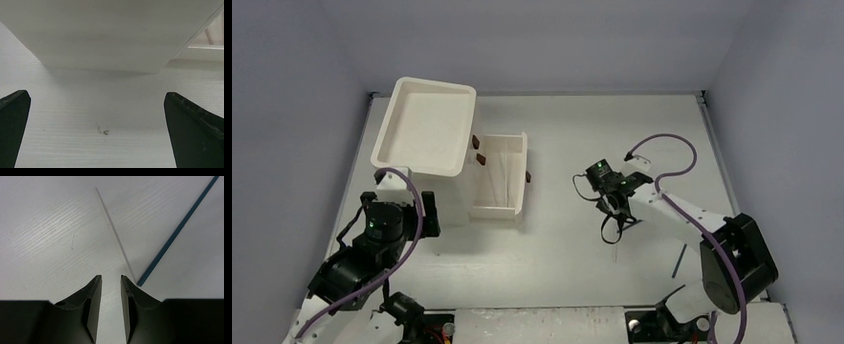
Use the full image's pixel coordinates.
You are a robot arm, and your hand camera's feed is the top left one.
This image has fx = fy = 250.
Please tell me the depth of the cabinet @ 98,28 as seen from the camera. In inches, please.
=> 8.0 in
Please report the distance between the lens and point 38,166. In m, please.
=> 0.338 m
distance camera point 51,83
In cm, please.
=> 35.8 cm
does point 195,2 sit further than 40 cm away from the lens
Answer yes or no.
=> No
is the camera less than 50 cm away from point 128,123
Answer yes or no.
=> Yes
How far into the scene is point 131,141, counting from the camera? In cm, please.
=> 34.6 cm
